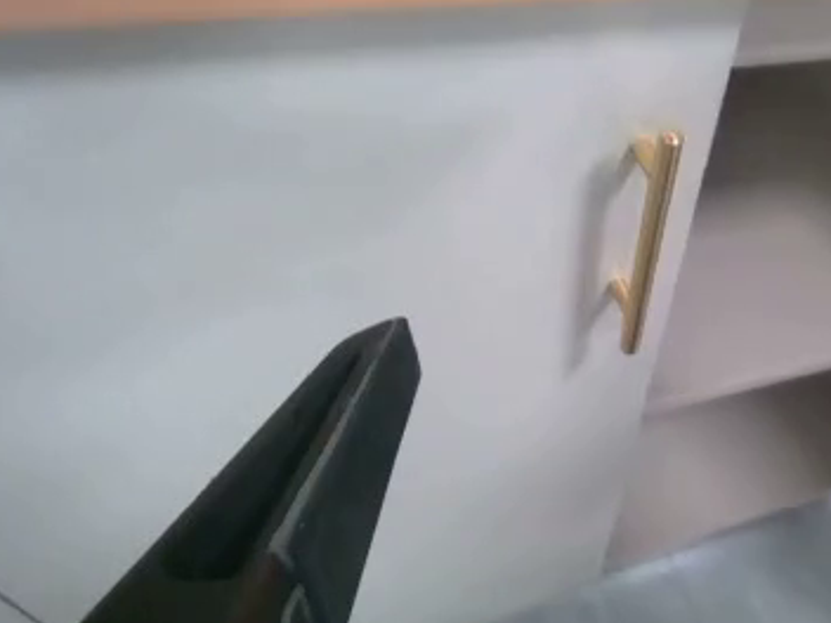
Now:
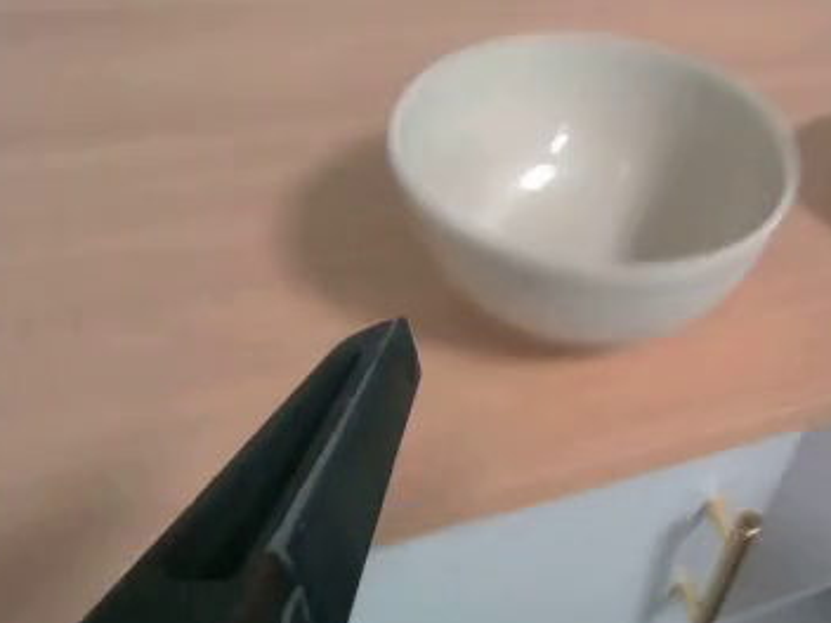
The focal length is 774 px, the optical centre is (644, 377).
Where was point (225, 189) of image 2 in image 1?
out of view
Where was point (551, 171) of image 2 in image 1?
out of view
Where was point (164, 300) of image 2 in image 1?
out of view
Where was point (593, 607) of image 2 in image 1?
[517, 290]
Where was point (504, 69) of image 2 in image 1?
out of view
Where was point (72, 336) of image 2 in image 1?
out of view
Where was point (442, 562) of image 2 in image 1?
[323, 124]
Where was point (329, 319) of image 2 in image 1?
out of view
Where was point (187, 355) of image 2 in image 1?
out of view
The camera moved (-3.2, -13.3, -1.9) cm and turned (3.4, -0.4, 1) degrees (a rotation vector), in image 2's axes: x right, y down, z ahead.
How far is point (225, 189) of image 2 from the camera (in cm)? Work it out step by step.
In image 1: out of view, so can't triangulate
Estimated depth ≈ 30.4 cm
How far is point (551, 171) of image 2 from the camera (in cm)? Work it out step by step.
In image 1: out of view, so can't triangulate
Estimated depth ≈ 30.9 cm
